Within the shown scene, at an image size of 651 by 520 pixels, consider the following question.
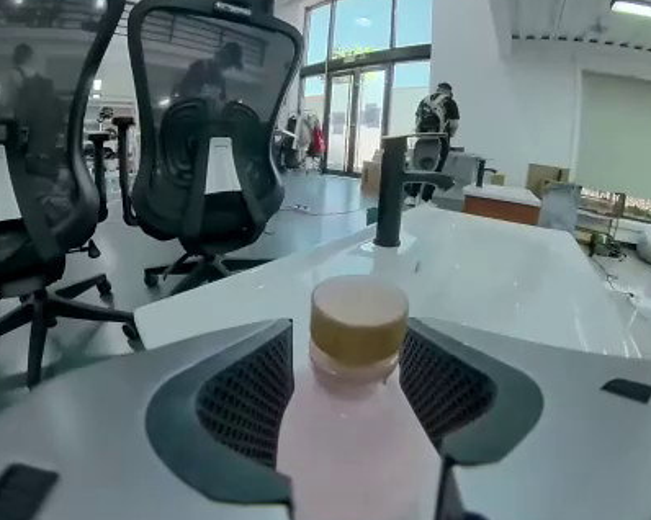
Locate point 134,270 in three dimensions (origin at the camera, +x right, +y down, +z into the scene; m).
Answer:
(-0.966, 0.098, 1.135)

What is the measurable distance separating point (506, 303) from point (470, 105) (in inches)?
158.18

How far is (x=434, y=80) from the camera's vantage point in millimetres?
3006

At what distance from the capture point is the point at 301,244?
5.593 feet

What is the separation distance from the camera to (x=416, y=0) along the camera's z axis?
266.3cm

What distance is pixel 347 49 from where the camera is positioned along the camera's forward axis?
12.836ft

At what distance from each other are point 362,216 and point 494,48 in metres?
3.368

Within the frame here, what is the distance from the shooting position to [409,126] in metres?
3.790

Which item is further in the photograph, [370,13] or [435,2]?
[370,13]

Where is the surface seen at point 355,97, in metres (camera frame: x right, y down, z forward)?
(0.569, -3.280, 4.237)

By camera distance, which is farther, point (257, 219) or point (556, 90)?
point (556, 90)

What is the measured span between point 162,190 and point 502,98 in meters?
4.165

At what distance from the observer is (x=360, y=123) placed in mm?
4390

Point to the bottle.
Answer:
[357,450]

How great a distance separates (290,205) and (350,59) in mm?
3834

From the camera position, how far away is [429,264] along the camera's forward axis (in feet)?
1.153

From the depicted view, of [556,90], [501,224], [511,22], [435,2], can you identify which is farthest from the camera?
[435,2]

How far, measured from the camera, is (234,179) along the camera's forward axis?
663 mm
